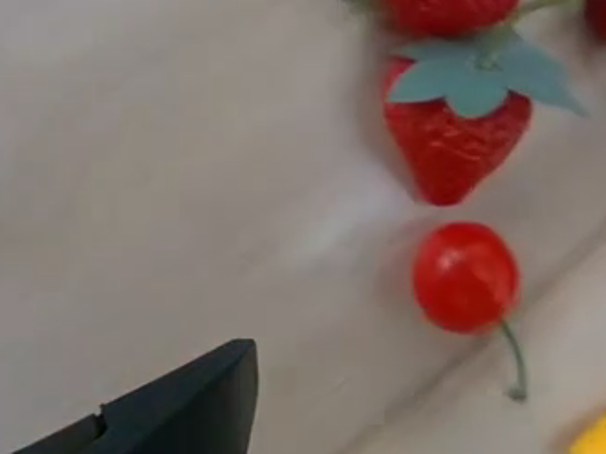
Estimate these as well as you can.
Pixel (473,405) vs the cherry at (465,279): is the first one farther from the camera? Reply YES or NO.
YES
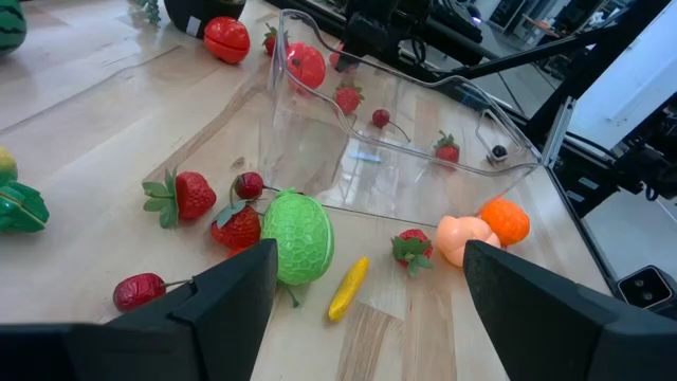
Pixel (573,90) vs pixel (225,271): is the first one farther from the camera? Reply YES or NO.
YES
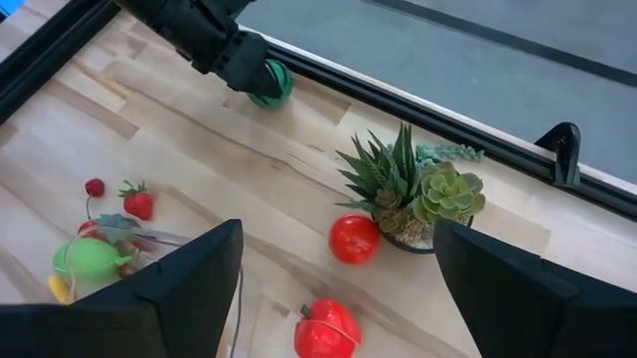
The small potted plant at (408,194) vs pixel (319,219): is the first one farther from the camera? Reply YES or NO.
NO
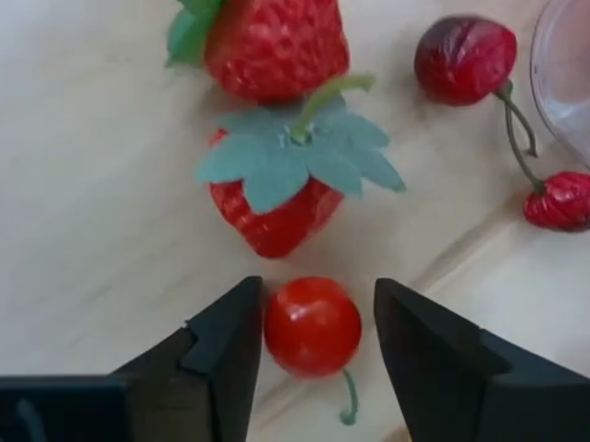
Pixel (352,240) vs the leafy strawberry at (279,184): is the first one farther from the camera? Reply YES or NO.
YES
